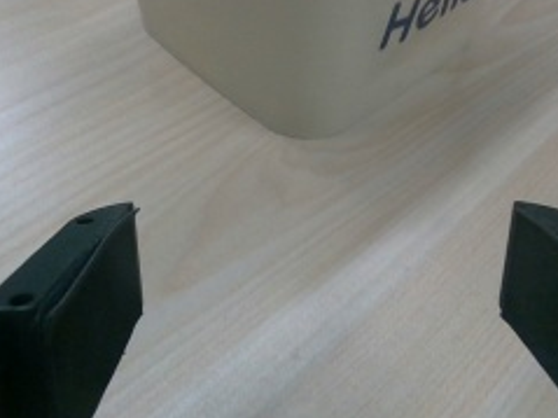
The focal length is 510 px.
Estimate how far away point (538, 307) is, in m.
0.087
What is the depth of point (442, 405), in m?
0.157
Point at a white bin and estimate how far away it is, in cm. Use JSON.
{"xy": [300, 5], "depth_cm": 17.4}
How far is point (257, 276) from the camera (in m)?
0.182
